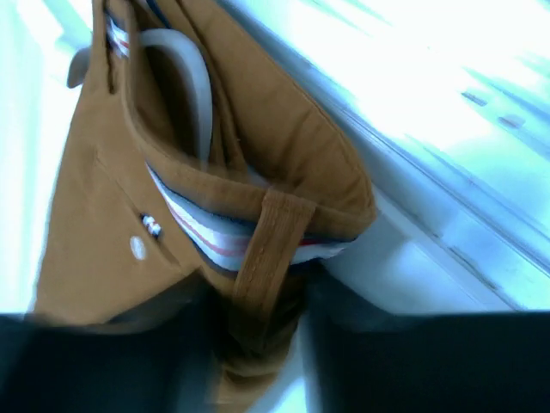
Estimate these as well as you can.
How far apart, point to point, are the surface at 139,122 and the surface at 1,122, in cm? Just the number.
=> 34.2
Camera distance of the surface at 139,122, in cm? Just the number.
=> 13.1
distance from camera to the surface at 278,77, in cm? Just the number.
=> 13.6
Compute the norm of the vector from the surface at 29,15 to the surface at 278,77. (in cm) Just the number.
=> 21.9
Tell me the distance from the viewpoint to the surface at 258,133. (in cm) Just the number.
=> 14.2
